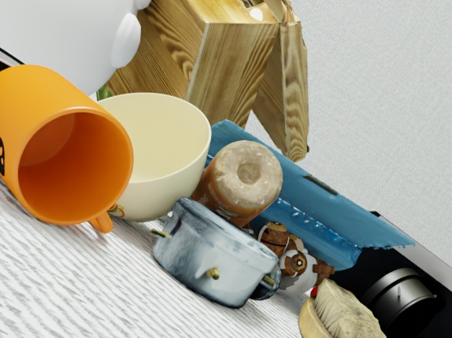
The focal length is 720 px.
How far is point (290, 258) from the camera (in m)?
0.668
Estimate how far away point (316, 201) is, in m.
0.686
